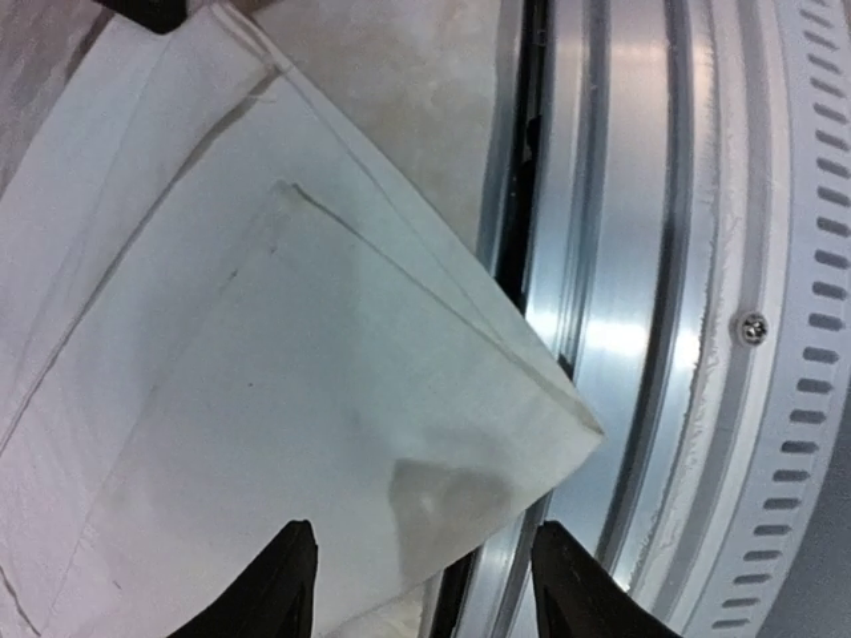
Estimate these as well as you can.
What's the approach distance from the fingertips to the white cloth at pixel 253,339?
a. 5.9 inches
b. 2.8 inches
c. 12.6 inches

b.

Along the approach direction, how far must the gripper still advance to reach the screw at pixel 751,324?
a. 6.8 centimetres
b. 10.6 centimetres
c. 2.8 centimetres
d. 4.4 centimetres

d.

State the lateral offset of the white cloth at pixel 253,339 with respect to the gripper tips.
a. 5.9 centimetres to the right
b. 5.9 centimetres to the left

b.

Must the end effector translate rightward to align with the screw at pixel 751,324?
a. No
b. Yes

b.

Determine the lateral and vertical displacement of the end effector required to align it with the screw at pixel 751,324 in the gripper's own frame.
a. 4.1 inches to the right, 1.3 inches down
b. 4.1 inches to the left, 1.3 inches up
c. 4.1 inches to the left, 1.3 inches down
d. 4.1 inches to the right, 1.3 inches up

d.

